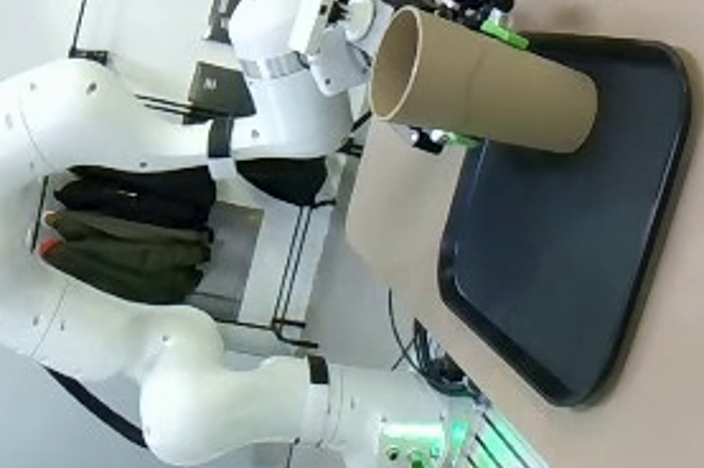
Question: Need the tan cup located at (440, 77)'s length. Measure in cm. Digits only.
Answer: 17.1

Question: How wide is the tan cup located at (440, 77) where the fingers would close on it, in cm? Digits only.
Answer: 7.1

